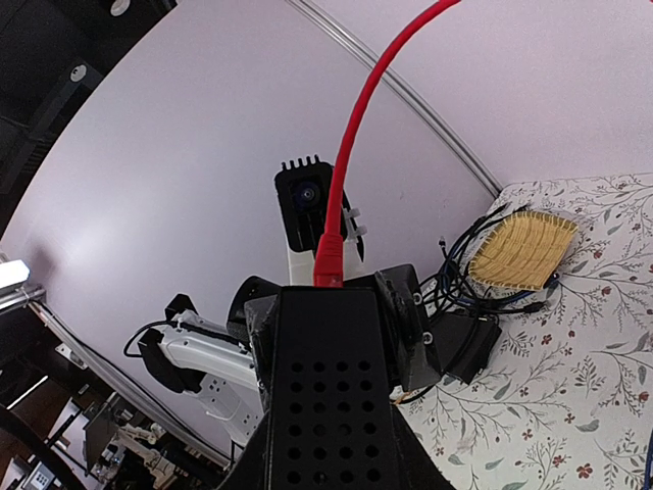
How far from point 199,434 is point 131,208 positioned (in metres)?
0.608

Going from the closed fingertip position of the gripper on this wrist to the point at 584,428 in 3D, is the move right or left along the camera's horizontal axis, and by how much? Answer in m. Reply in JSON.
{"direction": "right", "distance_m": 0.267}

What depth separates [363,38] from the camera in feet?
2.378

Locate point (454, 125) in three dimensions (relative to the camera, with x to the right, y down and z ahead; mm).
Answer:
(307, -288, 778)

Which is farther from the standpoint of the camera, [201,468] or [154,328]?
[201,468]

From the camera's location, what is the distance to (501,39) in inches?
17.58

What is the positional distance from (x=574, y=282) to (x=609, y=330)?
0.113 meters

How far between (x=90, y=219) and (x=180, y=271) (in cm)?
26.9

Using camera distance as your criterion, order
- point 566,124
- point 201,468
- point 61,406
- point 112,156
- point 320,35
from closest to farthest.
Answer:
point 566,124 < point 112,156 < point 320,35 < point 201,468 < point 61,406

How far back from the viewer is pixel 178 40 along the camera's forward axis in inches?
27.45

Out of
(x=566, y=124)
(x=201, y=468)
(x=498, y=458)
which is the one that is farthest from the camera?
(x=201, y=468)

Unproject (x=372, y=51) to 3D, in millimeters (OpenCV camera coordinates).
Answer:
(108, -463, 750)

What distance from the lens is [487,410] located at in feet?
1.291

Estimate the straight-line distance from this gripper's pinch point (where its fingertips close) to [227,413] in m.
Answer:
0.473

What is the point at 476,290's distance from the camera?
23.91 inches

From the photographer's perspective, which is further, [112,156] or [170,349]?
[112,156]

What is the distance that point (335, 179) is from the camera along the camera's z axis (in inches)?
5.83

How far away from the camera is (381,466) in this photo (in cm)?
5.7

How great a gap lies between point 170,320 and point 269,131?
51.1 cm

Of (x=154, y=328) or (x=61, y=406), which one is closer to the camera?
(x=154, y=328)

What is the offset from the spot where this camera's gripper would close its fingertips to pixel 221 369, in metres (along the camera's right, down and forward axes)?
(-0.117, 0.084, 0.257)

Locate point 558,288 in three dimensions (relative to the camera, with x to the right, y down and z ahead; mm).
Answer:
(341, 67, 435)

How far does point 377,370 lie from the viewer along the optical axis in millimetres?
75

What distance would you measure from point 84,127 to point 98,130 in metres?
0.046

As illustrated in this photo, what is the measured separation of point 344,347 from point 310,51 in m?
0.834

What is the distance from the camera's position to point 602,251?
1.303 feet

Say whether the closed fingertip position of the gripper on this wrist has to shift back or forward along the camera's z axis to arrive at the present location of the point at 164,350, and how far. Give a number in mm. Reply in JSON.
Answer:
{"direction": "forward", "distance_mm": 281}
